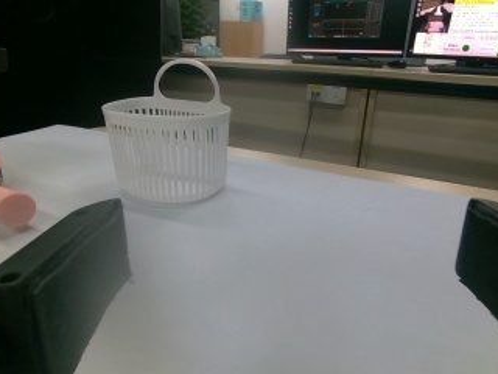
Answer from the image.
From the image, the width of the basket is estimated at 5.0 inches.
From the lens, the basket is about 12.9 inches away.
